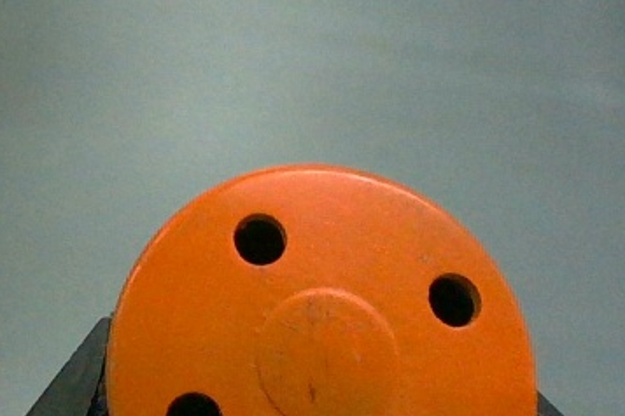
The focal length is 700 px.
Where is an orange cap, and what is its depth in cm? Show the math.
Pixel: (321, 366)
Edges: (107, 361), (531, 361)
Span in pixels = 531 − 107 = 424 px
True span ≈ 4.5 cm
Distance from the camera = focal length × true span ÷ span in pixels = 700 × 4.5 ÷ 424 = 7.4 cm
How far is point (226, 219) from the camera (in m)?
0.08
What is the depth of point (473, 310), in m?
0.08
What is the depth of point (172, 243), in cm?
7.5
